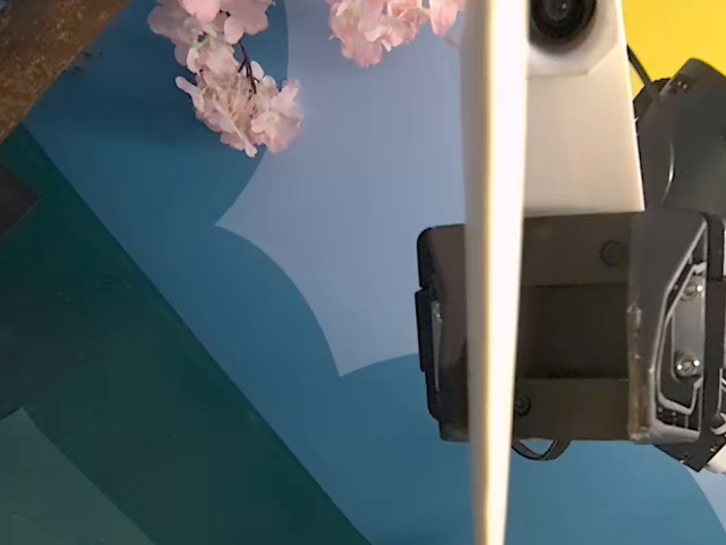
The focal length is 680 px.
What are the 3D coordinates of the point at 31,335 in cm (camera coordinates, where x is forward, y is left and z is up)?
(57.2, 24.5, -5.1)

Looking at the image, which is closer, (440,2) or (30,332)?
(440,2)

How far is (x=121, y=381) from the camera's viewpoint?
60.9 centimetres

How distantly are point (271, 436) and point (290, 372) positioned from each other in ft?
0.250

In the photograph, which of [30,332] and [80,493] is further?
[30,332]

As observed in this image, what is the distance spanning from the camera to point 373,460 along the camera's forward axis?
773mm

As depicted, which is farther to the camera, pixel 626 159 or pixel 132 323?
pixel 132 323

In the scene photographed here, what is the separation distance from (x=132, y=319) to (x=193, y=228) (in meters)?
0.141

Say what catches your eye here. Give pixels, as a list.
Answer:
- envelope [494,355]

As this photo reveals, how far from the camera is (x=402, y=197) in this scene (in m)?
0.753

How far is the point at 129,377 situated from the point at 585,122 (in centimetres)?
51.8

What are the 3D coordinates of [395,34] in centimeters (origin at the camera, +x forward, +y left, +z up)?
(52.1, -2.9, 15.4)

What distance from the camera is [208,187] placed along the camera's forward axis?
791 millimetres

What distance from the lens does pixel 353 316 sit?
77.2 centimetres

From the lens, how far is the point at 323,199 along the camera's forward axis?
0.771 metres

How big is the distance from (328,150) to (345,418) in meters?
0.275

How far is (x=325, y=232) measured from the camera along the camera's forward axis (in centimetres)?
77.3

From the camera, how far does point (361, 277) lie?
768mm
